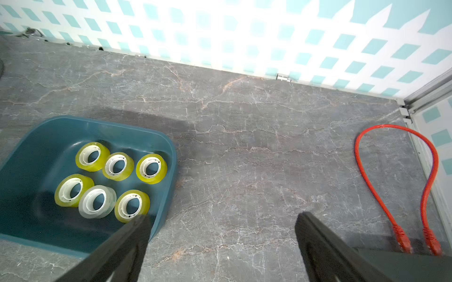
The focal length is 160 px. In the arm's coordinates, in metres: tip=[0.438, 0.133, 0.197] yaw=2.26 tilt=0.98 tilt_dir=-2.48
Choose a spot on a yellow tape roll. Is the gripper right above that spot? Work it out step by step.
Yellow tape roll: at (63, 200)
Spot straight below the gripper: (219, 230)
Error right in the image ~ -0.256 m
Error up in the image ~ 0.039 m
Image right, in the arm's axes = (cos(yaw), sin(yaw)) = (cos(2.26), sin(2.26)) = (-0.636, 0.772)
Image up, in the arm's axes = (-sin(yaw), cos(yaw)) = (-0.772, -0.636)
Move = error right * image right + error up * image up = -0.256 * (-0.636, 0.772) + 0.039 * (-0.772, -0.636) = (0.133, -0.222) m
Target = tip + move = (0.438, 0.133) + (0.133, -0.222) = (0.571, -0.089) m
Distance to move = sqrt(0.133**2 + (-0.222)**2) = 0.259 m
Lined up (within 0.02 m)? 0.259 >= 0.02, so no
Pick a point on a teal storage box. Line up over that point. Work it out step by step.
Teal storage box: at (41, 224)
Spot straight below the gripper: (219, 230)
Error right in the image ~ -0.283 m
Error up in the image ~ 0.005 m
Image right, in the arm's axes = (cos(yaw), sin(yaw)) = (cos(2.26), sin(2.26)) = (-0.636, 0.772)
Image up, in the arm's axes = (-sin(yaw), cos(yaw)) = (-0.772, -0.636)
Move = error right * image right + error up * image up = -0.283 * (-0.636, 0.772) + 0.005 * (-0.772, -0.636) = (0.176, -0.222) m
Target = tip + move = (0.438, 0.133) + (0.176, -0.222) = (0.614, -0.089) m
Distance to move = sqrt(0.176**2 + (-0.222)**2) = 0.283 m
Already lined up (within 0.02 m)? 0.283 >= 0.02, so no
